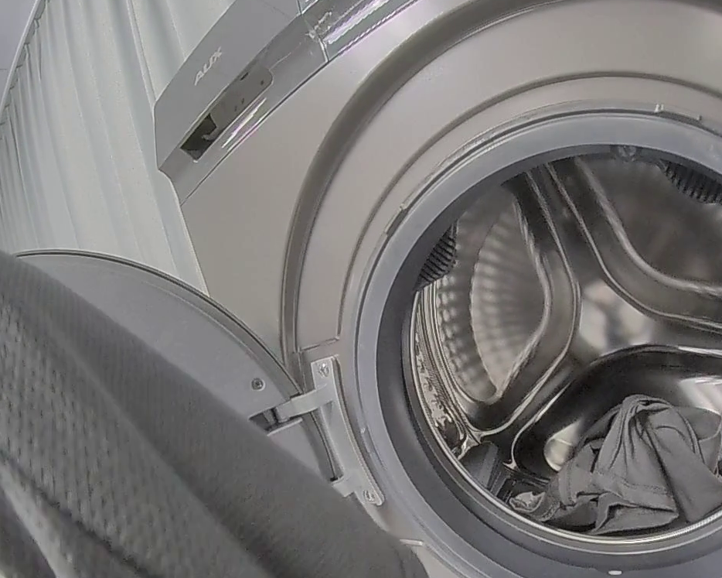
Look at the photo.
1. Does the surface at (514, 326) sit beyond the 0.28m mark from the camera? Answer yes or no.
Yes.
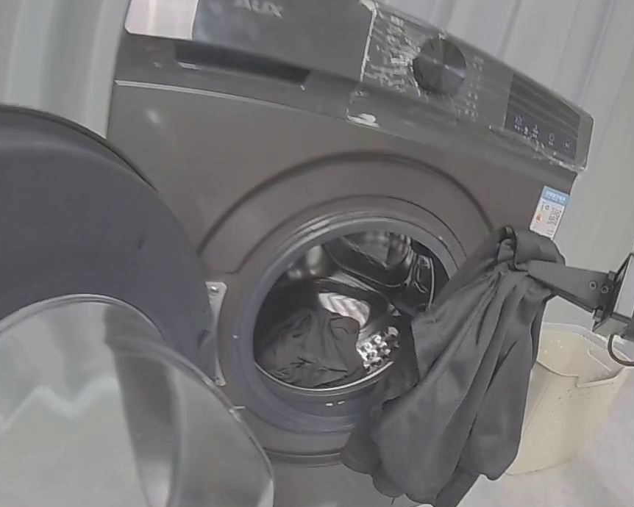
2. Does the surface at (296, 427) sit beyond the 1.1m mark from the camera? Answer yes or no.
No.
